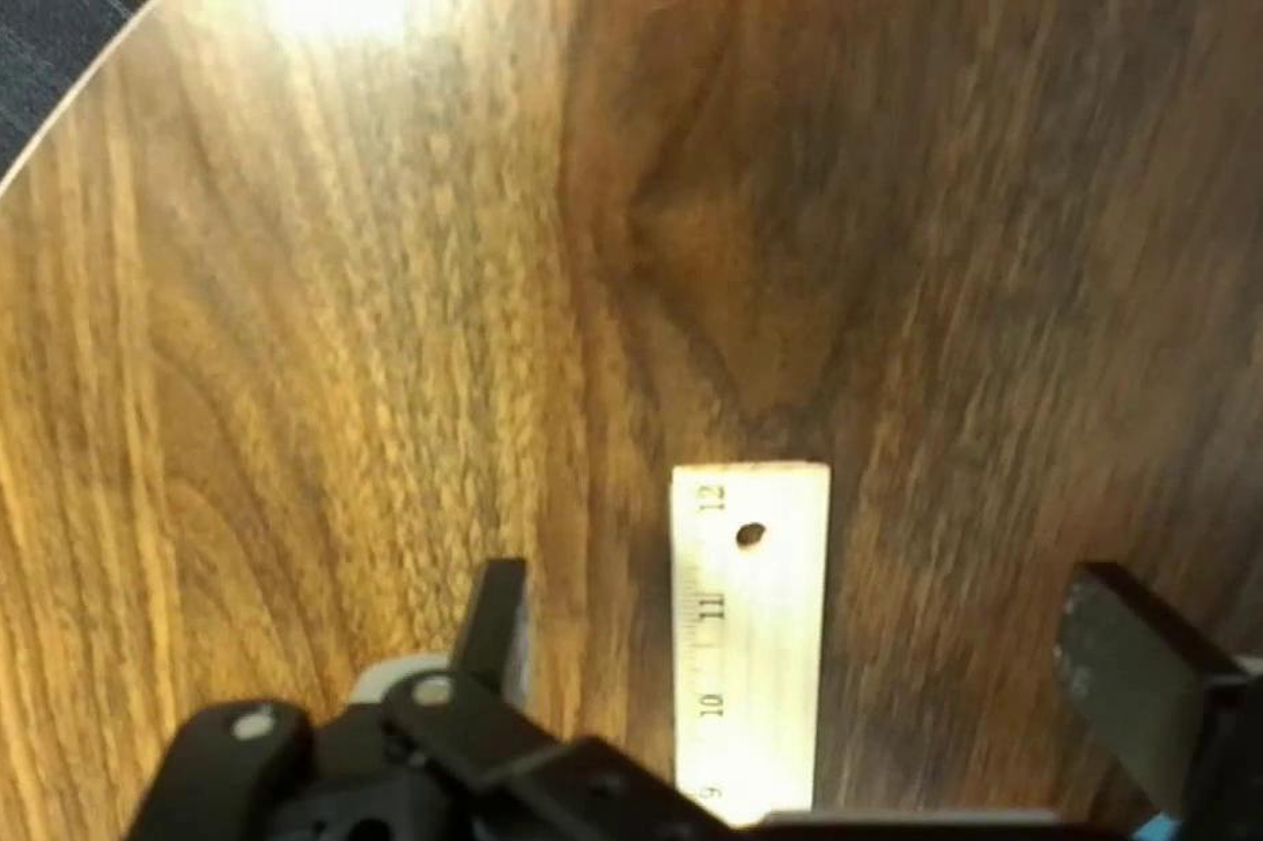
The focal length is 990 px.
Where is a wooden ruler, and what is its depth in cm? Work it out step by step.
Location: (744, 505)
Endpoints: (674, 643), (820, 643)
Size in pixels = 820 - 674 = 146 px
True size ≈ 3.2 cm
Depth = focal length * true size / size in pixels = 990 * 3.2 / 146 = 21.7 cm
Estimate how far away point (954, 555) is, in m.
0.21
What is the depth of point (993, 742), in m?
0.23
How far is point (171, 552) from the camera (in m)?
0.21
